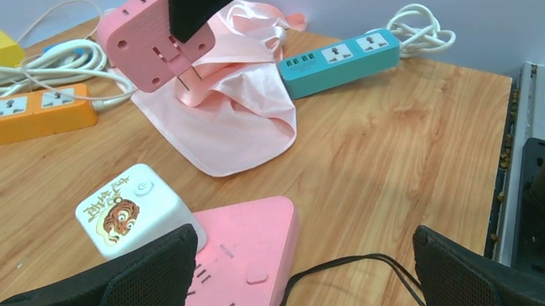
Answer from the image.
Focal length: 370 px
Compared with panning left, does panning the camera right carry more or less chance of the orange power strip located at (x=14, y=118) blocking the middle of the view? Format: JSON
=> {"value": "less"}
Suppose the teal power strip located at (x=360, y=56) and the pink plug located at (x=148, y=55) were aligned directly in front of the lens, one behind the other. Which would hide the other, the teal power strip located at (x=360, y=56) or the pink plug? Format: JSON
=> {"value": "the pink plug"}
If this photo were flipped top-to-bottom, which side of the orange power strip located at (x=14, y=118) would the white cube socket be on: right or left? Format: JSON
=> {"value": "right"}
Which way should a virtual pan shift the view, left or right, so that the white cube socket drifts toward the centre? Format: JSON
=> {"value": "left"}
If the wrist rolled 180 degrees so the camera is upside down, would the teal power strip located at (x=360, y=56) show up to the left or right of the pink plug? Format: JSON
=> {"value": "left"}
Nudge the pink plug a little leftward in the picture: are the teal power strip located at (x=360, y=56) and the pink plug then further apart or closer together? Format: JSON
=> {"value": "further apart"}
